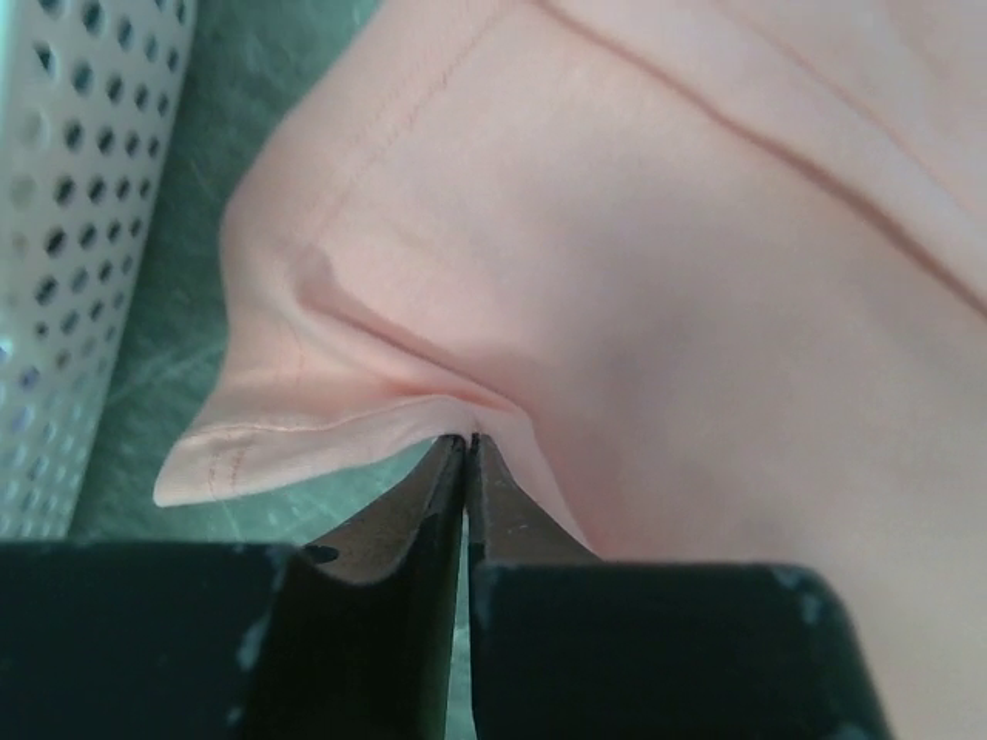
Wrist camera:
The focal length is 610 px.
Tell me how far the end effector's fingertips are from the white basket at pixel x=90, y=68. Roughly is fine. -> 11 centimetres in a straight line.
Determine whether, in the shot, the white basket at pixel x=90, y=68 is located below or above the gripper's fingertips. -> The white basket at pixel x=90, y=68 appears above the gripper's fingertips in the shot.
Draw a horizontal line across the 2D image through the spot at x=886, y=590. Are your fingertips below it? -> No.
